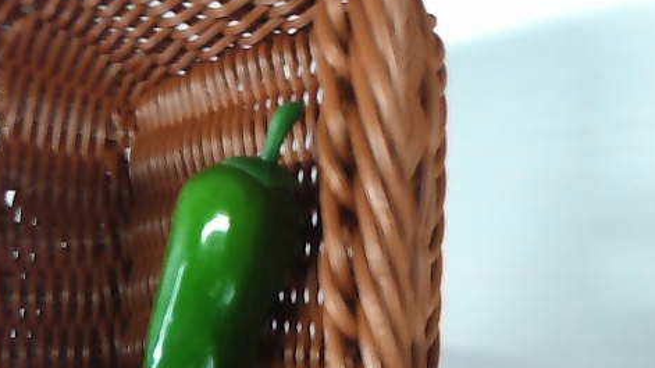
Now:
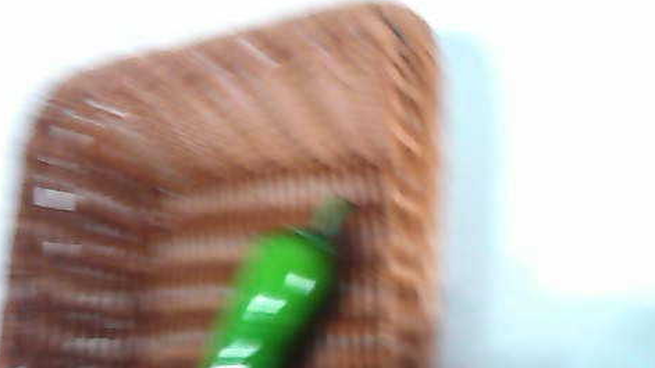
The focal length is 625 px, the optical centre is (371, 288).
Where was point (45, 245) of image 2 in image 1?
hidden
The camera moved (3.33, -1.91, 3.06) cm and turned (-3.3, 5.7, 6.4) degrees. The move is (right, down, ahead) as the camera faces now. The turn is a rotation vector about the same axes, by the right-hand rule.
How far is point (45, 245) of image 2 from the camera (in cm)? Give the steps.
Match in image 1: hidden, so can't triangulate
Depth by eye ≈ 27.3 cm
